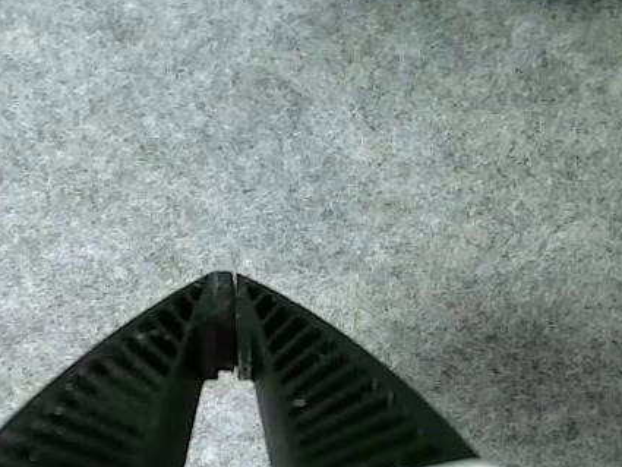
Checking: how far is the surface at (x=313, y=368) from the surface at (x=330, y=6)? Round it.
11cm
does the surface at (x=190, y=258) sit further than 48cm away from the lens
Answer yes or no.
No
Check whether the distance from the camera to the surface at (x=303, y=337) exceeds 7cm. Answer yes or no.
Yes
